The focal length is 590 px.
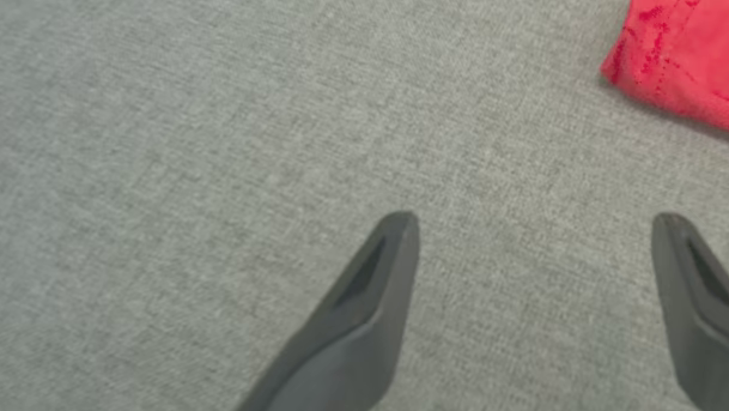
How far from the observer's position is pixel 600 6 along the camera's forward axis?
0.520ft

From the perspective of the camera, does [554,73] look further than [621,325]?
Yes

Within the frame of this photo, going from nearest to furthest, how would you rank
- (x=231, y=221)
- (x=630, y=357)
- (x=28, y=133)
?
(x=630, y=357), (x=231, y=221), (x=28, y=133)

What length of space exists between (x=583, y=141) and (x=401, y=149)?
0.045m

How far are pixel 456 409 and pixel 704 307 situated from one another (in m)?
0.058

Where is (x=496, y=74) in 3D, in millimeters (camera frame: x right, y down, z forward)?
(34, -34, 150)

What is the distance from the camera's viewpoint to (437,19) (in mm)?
162

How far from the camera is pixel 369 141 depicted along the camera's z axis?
0.145 meters

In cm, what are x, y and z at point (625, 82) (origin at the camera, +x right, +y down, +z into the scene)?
(6.7, -3.2, 14.0)

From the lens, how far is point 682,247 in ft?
0.274

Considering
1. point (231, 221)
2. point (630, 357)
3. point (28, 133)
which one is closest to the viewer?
point (630, 357)

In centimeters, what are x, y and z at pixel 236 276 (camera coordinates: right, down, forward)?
(-2.6, 1.5, 13.6)

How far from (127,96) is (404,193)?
0.248 ft

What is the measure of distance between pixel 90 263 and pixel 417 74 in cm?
8.6

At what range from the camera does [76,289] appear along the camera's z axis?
142mm

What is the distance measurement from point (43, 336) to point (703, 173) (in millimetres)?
151

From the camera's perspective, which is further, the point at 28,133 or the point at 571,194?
the point at 28,133

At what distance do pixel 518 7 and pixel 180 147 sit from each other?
0.315ft

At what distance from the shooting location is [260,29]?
0.169 metres

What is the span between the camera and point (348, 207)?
138mm

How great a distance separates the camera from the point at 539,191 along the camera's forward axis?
13.2cm

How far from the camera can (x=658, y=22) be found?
144mm

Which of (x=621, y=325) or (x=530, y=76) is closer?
(x=621, y=325)
